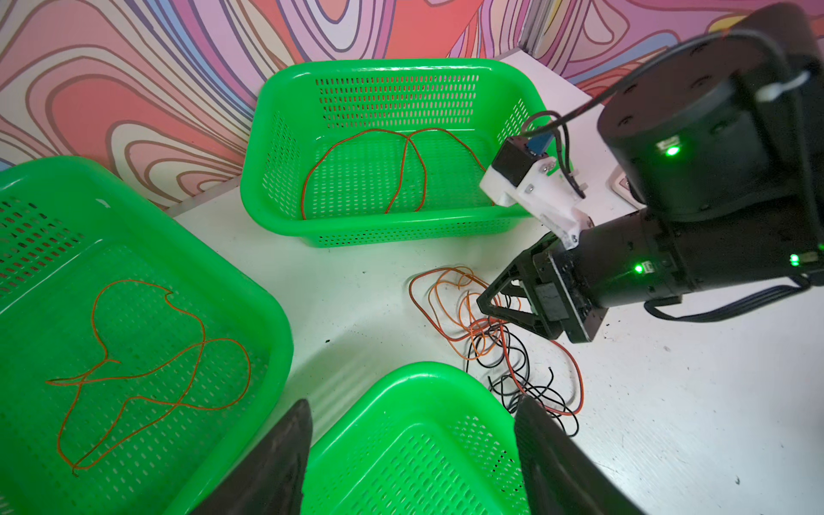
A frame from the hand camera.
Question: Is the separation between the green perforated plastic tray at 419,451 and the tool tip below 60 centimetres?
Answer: Yes

